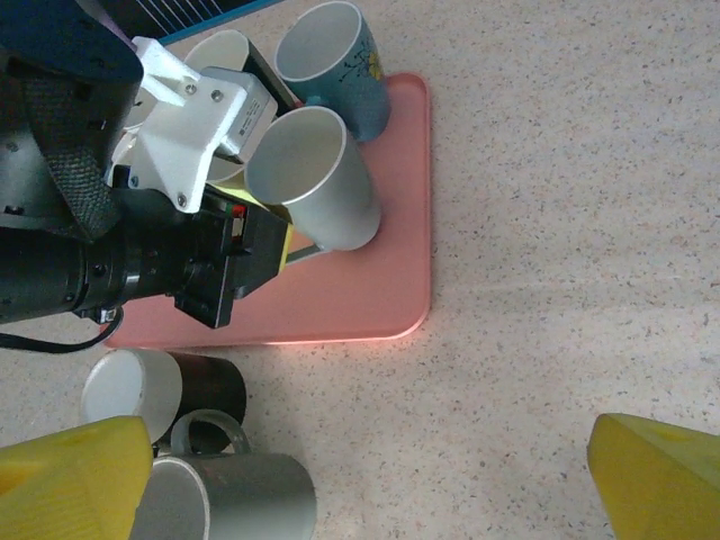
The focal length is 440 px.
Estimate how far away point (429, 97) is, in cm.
41.0
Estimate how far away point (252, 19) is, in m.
0.602
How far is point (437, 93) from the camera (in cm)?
42.3
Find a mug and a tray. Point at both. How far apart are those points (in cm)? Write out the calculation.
Mug: at (341, 72), depth ≈ 34.4 cm
Tray: at (368, 293), depth ≈ 37.3 cm
Offset in the image plane ≈ 17.5 cm
Depth offset = 37.3 - 34.4 = 2.9 cm
Straight-line distance = sqrt(offset in the image plane^2 + depth offset^2) = sqrt(17.5^2 + 2.9^2) = 17.7 cm
